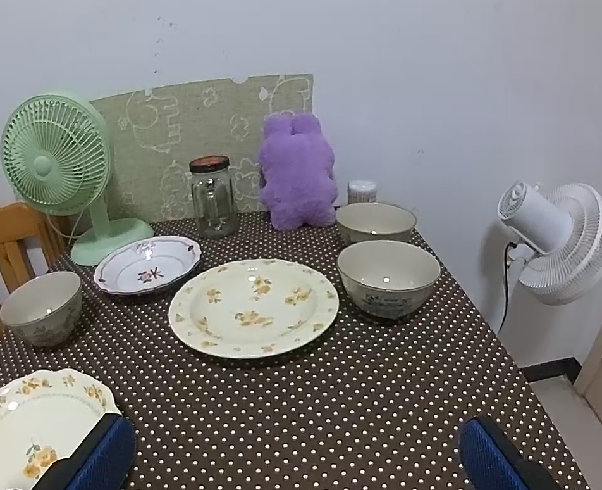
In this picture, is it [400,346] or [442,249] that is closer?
[400,346]

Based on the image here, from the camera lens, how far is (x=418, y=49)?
693 mm

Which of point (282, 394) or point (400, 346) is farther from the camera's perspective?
point (400, 346)

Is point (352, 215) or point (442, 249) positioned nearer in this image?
point (352, 215)

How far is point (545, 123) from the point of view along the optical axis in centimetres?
77.9

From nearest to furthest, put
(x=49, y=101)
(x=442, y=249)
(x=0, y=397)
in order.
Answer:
1. (x=0, y=397)
2. (x=49, y=101)
3. (x=442, y=249)

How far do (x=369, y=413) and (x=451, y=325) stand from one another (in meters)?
0.178

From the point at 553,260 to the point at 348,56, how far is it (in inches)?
22.70

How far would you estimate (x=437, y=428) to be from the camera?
1.048ft

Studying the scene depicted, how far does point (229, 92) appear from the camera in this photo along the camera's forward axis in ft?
2.307

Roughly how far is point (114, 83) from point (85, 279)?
1.254 ft

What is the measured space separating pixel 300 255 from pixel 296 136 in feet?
0.763

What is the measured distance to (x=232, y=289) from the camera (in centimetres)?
51.6

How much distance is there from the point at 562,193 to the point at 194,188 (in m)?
0.760

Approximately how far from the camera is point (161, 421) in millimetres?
334

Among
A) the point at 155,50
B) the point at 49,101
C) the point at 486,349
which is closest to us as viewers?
the point at 486,349

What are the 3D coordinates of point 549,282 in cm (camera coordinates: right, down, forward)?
(50.9, 5.7, 68.3)

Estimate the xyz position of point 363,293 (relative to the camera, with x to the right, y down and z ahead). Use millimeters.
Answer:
(68, 52, 423)

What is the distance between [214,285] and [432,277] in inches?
10.96

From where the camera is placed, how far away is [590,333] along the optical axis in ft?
3.746

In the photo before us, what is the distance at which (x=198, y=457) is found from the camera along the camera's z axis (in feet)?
0.981

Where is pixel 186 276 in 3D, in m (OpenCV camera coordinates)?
(-0.175, 0.046, 0.579)

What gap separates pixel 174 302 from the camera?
1.513 ft
